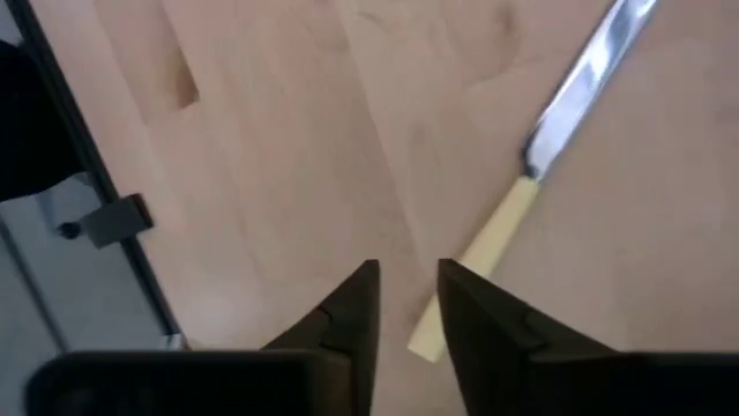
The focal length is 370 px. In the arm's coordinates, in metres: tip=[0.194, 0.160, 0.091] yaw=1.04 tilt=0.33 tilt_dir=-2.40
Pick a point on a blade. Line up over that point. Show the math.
Blade: at (617, 32)
Going straight down, the gripper lands at: (448, 200)
Offset right in the picture ~ 0.067 m
Offset up in the picture ~ 0.079 m
Picture right, in the arm's axes = (cos(yaw), sin(yaw)) = (cos(1.04), sin(1.04)) = (0.506, 0.862)
Picture up, in the arm's axes = (-sin(yaw), cos(yaw)) = (-0.862, 0.506)
Move = offset right * picture right + offset up * picture up = 0.067 * (0.506, 0.862) + 0.079 * (-0.862, 0.506) = (-0.034, 0.098) m
New position = tip + move = (0.194, 0.160) + (-0.034, 0.098) = (0.160, 0.258) m
Length of the move = sqrt((-0.034)**2 + 0.098**2) = 0.104 m
Lined up before moving (within 0.02 m)? 0.104 >= 0.02, so no
